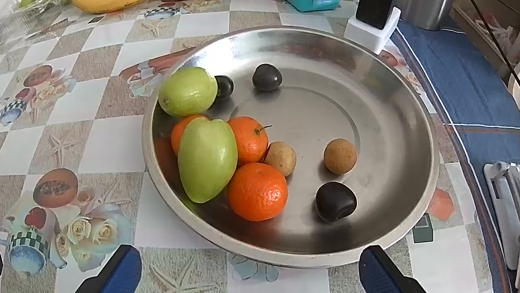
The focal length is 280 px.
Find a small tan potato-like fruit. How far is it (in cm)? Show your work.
Pixel: (340, 155)
Edges: (333, 140), (346, 172)
Span in the image = sqrt((346 - 333)^2 + (172 - 140)^2) = 35 px
Actual span ≈ 2.6 cm
Depth = focal length * actual span / span in the image = 280 * 2.6 / 35 = 20.8 cm
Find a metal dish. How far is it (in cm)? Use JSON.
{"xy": [337, 90], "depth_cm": 25.5}
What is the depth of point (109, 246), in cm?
18.0
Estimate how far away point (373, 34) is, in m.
0.273
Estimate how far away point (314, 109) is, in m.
0.244
